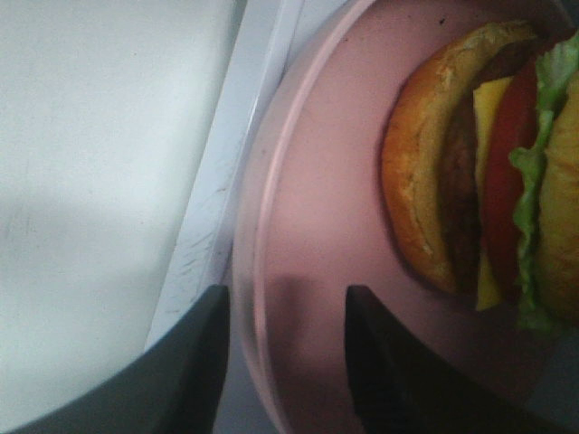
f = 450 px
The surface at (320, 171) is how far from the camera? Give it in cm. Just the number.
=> 16.3
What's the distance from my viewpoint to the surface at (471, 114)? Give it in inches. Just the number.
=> 5.9
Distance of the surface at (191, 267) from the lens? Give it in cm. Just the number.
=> 15.9
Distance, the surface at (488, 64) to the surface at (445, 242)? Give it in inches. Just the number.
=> 2.6
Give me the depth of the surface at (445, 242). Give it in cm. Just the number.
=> 16.6
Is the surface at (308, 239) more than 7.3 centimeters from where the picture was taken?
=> yes
